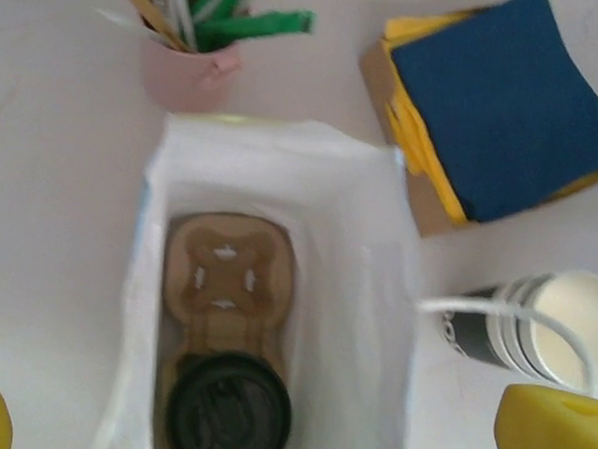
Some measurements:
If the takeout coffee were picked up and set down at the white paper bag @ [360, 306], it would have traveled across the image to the right.
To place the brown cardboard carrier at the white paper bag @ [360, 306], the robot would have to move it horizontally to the right in the image.
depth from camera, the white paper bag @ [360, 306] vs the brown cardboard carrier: closer
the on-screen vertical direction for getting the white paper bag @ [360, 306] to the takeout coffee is down
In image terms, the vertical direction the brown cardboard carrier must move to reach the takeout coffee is down.
